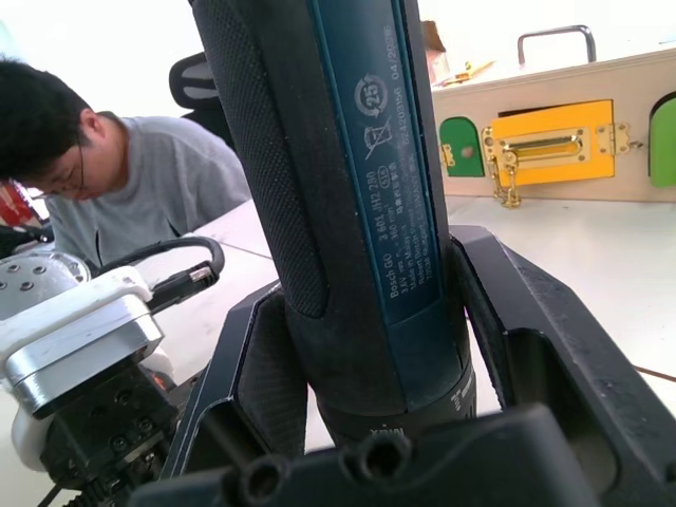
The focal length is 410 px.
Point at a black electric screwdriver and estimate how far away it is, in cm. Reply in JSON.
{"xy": [322, 83], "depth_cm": 5.5}
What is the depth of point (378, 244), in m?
0.064
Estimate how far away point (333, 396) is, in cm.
7.9
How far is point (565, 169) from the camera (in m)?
0.367
